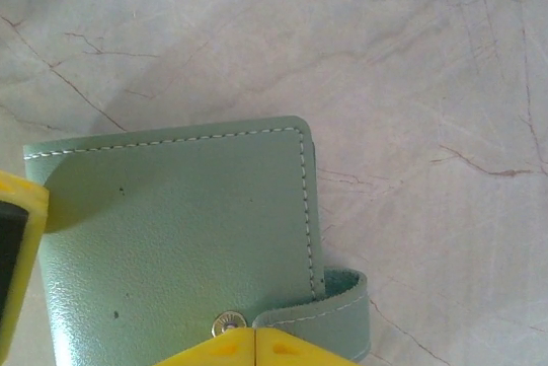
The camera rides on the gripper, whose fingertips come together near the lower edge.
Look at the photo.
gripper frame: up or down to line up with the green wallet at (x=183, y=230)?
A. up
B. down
A
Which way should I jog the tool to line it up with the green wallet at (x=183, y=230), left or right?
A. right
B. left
B
